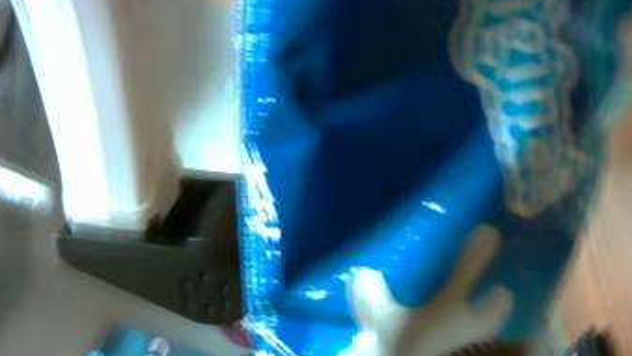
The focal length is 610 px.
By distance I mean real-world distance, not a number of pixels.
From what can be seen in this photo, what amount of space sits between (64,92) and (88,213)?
0.259ft

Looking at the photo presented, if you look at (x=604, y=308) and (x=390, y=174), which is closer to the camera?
(x=390, y=174)

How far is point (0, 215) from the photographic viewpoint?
444.9 centimetres

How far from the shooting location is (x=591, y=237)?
0.705 metres

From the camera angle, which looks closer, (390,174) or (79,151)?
(390,174)

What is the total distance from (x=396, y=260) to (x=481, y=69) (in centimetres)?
2.6

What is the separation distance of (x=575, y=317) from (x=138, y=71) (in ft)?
1.814

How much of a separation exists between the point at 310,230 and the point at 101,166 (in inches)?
12.28

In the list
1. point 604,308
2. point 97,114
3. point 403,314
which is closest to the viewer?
point 403,314

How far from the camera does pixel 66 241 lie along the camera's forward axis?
15.16 inches

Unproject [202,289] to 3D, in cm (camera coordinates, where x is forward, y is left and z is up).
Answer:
(38.6, 7.1, -7.1)

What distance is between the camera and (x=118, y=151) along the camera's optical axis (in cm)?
35.6

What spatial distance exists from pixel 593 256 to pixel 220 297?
0.490m

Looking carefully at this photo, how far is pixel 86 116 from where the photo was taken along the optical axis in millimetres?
344

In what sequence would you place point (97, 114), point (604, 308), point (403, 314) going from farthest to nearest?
point (604, 308) > point (97, 114) > point (403, 314)

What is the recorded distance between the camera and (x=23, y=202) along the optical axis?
15.044ft

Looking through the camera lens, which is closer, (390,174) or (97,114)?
(390,174)

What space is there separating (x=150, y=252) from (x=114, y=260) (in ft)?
0.075

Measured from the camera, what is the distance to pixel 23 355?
163.60 inches

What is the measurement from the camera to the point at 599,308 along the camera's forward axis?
0.626 m

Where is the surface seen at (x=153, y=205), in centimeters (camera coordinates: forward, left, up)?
(38.3, 9.9, -1.8)

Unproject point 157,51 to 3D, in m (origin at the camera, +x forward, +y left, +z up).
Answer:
(0.361, 0.090, 0.072)

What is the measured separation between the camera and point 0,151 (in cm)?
443.0
